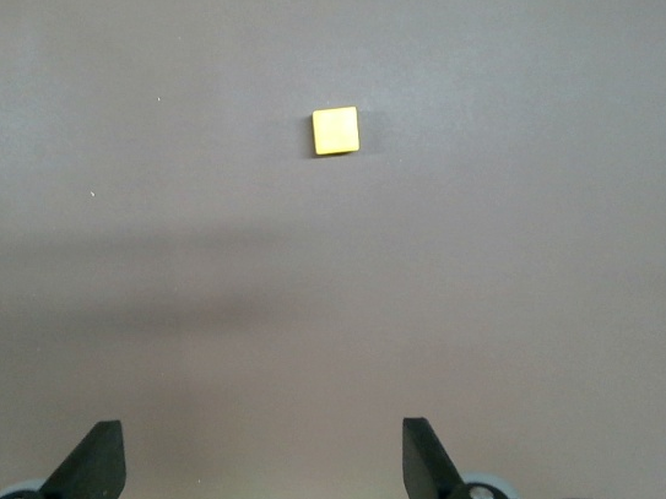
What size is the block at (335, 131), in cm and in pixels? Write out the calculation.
True size ≈ 5.2 cm
Edge pixels: (333, 108), (338, 153)
Size in pixels = sqrt((338 - 333)^2 + (153 - 108)^2) = 45 px
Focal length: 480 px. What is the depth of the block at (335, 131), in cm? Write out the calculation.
Distance from the camera = focal length * true size / size in pixels = 480 * 5.2 / 45 = 55.5 cm
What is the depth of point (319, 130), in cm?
55.7
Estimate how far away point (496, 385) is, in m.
0.659
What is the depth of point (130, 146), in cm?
60.3
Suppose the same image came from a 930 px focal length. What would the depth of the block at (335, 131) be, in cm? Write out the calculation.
Distance from the camera = focal length * true size / size in pixels = 930 * 5.2 / 45 = 107.5 cm
